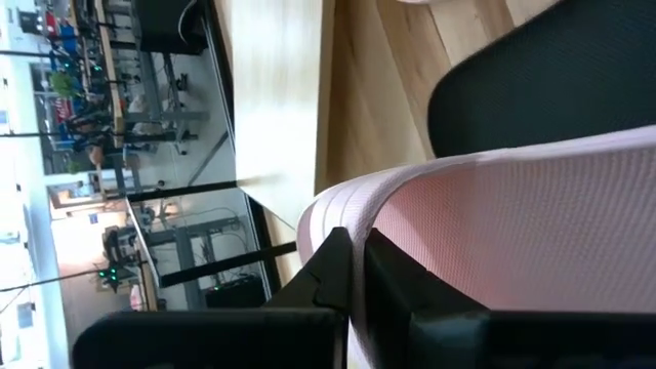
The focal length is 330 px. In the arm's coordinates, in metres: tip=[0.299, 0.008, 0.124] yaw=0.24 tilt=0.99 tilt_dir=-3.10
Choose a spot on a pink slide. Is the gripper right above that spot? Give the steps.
Pink slide: at (525, 220)
Where the gripper would land: (443, 224)
Error right in the image ≈ 0.020 m
Error up in the image ≈ 0.003 m
Image right, in the arm's axes = (cos(yaw), sin(yaw)) = (cos(0.24), sin(0.24)) = (0.971, 0.238)
Image up, in the arm's axes = (-sin(yaw), cos(yaw)) = (-0.238, 0.971)
Move = error right · image right + error up · image up = 0.020 · (0.971, 0.238) + 0.003 · (-0.238, 0.971) = (0.019, 0.008) m
Target = tip + move = (0.299, 0.008) + (0.019, 0.008) = (0.318, 0.016) m
Distance to move = √(0.019² + 0.008²) = 0.021 m
Lined up (within 0.02 m)? 0.021 ≥ 0.02, so no
